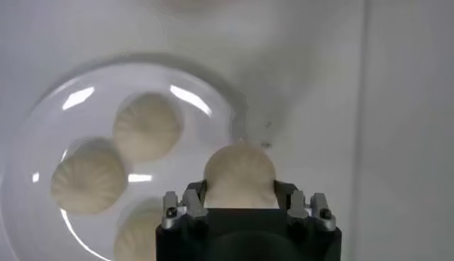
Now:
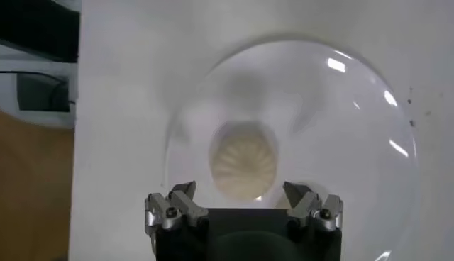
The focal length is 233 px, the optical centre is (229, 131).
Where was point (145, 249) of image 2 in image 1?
out of view
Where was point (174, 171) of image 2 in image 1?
[16, 187]
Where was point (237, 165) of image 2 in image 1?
[75, 188]
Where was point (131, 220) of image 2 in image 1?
out of view
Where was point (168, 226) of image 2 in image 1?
on the gripper
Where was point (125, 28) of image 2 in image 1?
out of view
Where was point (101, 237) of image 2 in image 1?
out of view
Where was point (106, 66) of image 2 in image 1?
out of view
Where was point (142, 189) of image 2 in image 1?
out of view
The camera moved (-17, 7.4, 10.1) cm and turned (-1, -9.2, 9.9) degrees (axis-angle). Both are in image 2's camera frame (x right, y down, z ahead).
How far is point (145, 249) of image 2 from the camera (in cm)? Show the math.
Match in image 1: out of view, so can't triangulate
Estimated depth ≈ 28.5 cm
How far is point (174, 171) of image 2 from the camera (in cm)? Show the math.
Match in image 1: (16, 187)
Lens distortion: small
Without the rotation = (16, 187) rotated by (1, 9.2, -9.9) degrees = (87, 205)
Parallax in x = 87 − 174 = -87 px
Pixels from centre = 87 − 229 = -142 px
Depth = (focal length × move right − pixels from centre × move ahead) / parallax = (233 × (-17) − (-142) × 10.1) / (-87) = (-3961 − (-1434.2)) / (-87) = -2526.8 / (-87) = 29.0 cm
